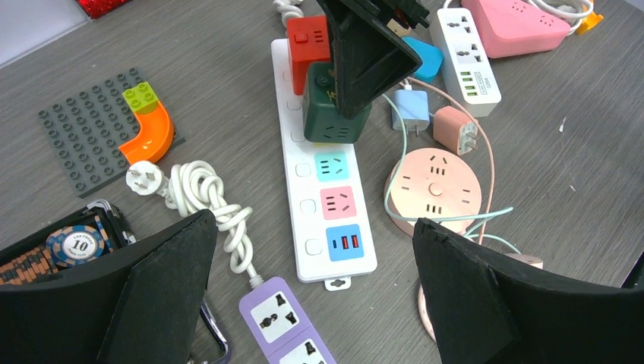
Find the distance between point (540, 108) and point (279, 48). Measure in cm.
35.3 cm.
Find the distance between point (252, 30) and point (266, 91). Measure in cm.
10.6 cm.
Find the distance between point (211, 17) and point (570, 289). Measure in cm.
51.9 cm.
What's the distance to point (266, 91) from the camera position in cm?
42.3 cm.
